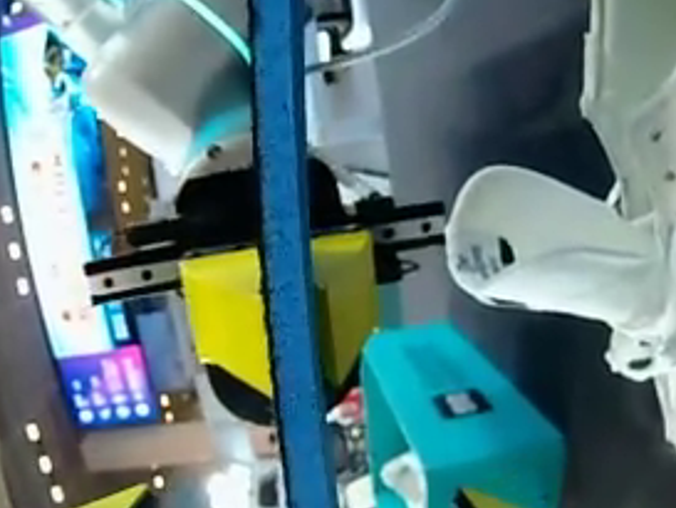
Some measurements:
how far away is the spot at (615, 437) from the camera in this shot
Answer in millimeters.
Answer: approximately 350 mm
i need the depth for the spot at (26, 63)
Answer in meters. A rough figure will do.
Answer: approximately 5.56 m
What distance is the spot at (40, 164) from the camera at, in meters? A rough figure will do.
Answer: approximately 5.95 m
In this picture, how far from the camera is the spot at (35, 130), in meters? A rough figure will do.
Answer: approximately 5.82 m
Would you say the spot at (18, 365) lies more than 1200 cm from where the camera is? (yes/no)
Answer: no
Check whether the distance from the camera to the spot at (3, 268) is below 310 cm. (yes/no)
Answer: no
